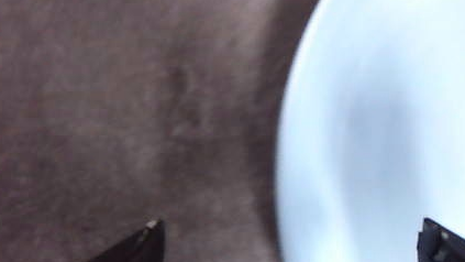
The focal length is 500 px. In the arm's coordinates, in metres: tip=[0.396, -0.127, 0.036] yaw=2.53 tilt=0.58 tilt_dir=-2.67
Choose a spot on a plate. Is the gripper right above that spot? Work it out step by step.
Plate: at (461, 90)
Where the gripper would land: (289, 236)
Error right in the picture ≈ 0.067 m
Error up in the picture ≈ 0.048 m
Picture right, in the arm's axes = (cos(yaw), sin(yaw)) = (cos(2.53), sin(2.53)) = (-0.819, 0.574)
Picture up, in the arm's axes = (-sin(yaw), cos(yaw)) = (-0.574, -0.819)
Move = error right · picture right + error up · picture up = 0.067 · (-0.819, 0.574) + 0.048 · (-0.574, -0.819) = (-0.082, -0.001) m
New position = tip + move = (0.396, -0.127) + (-0.082, -0.001) = (0.314, -0.128) m
Distance to move = √((-0.082)² + (-0.001)²) = 0.082 m
Lined up (within 0.02 m)? 0.082 ≥ 0.02, so no
